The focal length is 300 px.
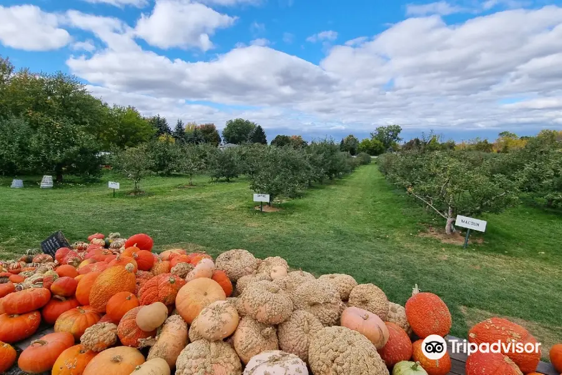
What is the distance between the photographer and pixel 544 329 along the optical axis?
14.7 ft

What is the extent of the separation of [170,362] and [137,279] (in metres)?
1.21

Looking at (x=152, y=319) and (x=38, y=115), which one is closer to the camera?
(x=152, y=319)

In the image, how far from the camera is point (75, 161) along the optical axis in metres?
17.1

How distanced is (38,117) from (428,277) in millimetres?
25577

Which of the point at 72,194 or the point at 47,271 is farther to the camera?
the point at 72,194

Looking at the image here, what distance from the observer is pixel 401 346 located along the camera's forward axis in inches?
88.5

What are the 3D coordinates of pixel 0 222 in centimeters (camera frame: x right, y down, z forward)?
(-744, 94, 796)

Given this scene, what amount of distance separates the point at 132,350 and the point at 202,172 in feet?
71.8

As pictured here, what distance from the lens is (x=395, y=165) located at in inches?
778

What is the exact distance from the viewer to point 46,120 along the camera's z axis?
18141mm

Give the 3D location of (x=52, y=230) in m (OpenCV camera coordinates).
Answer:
(-5.96, 1.11, 7.80)

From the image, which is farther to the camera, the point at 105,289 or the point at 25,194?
the point at 25,194

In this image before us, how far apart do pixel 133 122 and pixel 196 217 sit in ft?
102

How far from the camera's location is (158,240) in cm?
766

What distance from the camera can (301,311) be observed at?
2354mm

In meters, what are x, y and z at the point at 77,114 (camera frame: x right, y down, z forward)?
(-17.05, -6.14, 25.06)

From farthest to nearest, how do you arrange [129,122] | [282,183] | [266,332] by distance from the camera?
[129,122]
[282,183]
[266,332]

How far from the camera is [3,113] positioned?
978 inches

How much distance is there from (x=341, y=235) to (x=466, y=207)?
378cm

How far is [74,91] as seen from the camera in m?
25.6

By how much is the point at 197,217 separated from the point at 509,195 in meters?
9.62

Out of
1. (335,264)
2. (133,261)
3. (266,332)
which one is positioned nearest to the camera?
(266,332)
